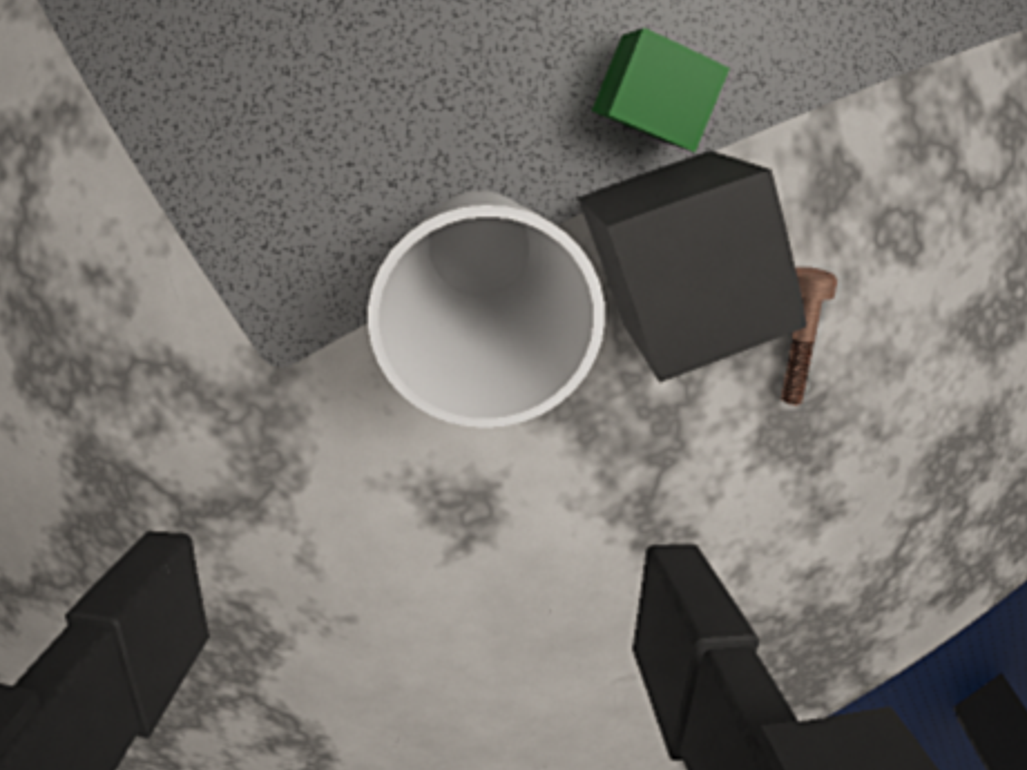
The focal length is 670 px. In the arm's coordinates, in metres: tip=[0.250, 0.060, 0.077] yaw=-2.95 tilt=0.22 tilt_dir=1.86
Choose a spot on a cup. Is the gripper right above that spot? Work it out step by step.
Cup: pixel (485, 313)
Going straight down, the gripper lands at: (441, 294)
Offset right in the image ~ 0.018 m
Offset up in the image ~ -0.007 m
Image right, in the arm's axes = (cos(yaw), sin(yaw)) = (cos(-2.95), sin(-2.95)) = (-0.982, -0.190)
Image up, in the arm's axes = (-sin(yaw), cos(yaw)) = (0.190, -0.982)
Move = offset right * image right + offset up * image up = 0.018 * (-0.982, -0.190) + (-0.007) * (0.190, -0.982) = (-0.019, 0.003) m
Goal = tip + move = (0.250, 0.060) + (-0.019, 0.003) = (0.231, 0.063) m
Length of the move = sqrt((-0.019)**2 + 0.003**2) = 0.019 m
Lined up (within 0.02 m)? 0.019 < 0.02, so yes
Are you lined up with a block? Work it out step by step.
Block: pixel (697, 260)
Going straight down, the gripper lands at: (441, 294)
Offset right in the image ~ 0.090 m
Offset up in the image ~ 0.029 m
Image right, in the arm's axes = (cos(yaw), sin(yaw)) = (cos(-2.95), sin(-2.95)) = (-0.982, -0.190)
Image up, in the arm's axes = (-sin(yaw), cos(yaw)) = (0.190, -0.982)
Move = offset right * image right + offset up * image up = 0.090 * (-0.982, -0.190) + 0.029 * (0.190, -0.982) = (-0.083, -0.046) m
Goal = tip + move = (0.250, 0.060) + (-0.083, -0.046) = (0.167, 0.014) m
Length of the move = sqrt((-0.083)**2 + (-0.046)**2) = 0.095 m
Lined up (within 0.02 m)? 0.095 >= 0.02, so no
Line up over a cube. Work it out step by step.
Cube: pixel (659, 88)
Going straight down, the gripper lands at: (441, 294)
Offset right in the image ~ 0.079 m
Offset up in the image ~ 0.088 m
Image right, in the arm's axes = (cos(yaw), sin(yaw)) = (cos(-2.95), sin(-2.95)) = (-0.982, -0.190)
Image up, in the arm's axes = (-sin(yaw), cos(yaw)) = (0.190, -0.982)
Move = offset right * image right + offset up * image up = 0.079 * (-0.982, -0.190) + 0.088 * (0.190, -0.982) = (-0.061, -0.101) m
Goal = tip + move = (0.250, 0.060) + (-0.061, -0.101) = (0.189, -0.041) m
Length of the move = sqrt((-0.061)**2 + (-0.101)**2) = 0.118 m
Already lined up (within 0.02 m)? 0.118 >= 0.02, so no
